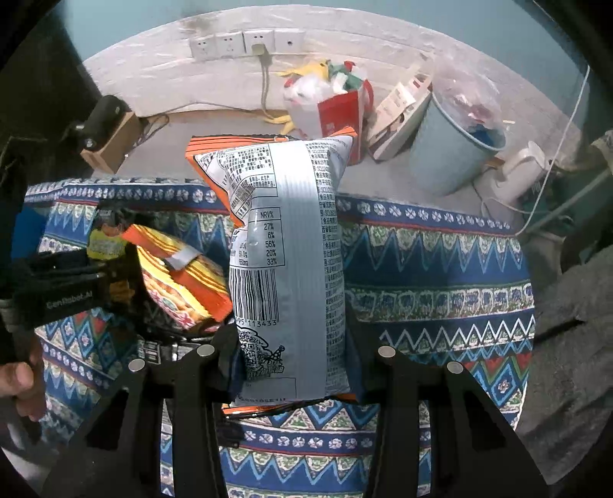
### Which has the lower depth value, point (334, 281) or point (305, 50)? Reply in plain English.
Pretty sure it's point (334, 281).

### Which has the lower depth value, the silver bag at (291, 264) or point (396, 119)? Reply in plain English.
Pretty sure it's the silver bag at (291, 264).

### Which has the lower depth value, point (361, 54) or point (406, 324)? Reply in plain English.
Pretty sure it's point (406, 324).

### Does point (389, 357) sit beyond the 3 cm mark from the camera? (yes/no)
Yes.

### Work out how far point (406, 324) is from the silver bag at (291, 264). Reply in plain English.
It's about 14.2 cm.

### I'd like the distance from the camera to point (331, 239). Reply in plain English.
Estimated at 9.1 cm.

